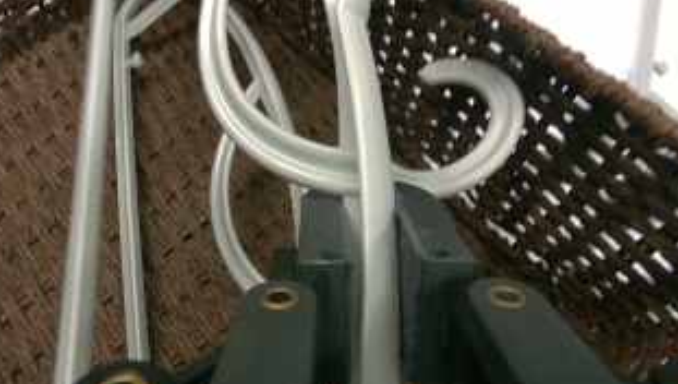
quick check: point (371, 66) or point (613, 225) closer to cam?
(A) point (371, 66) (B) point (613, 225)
A
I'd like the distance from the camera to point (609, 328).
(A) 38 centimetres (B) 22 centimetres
B
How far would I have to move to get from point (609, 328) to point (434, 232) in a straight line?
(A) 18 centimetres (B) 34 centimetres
A
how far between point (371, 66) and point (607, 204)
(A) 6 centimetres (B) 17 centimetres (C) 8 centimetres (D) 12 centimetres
D
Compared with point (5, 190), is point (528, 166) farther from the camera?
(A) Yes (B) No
B
